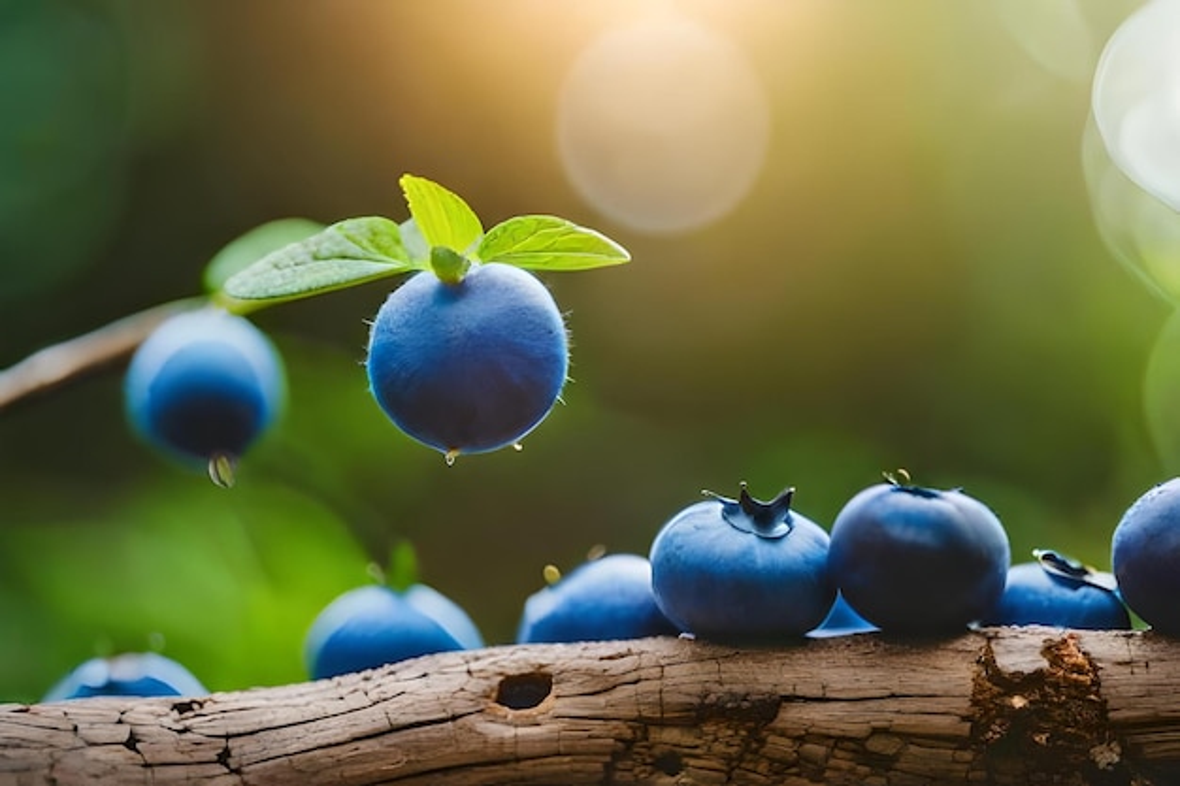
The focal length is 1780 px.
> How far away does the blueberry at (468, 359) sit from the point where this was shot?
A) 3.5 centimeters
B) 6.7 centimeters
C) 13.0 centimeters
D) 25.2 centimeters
C)
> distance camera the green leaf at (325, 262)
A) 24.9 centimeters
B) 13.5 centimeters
B)
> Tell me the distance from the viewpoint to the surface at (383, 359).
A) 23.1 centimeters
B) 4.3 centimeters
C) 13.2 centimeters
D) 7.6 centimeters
C)
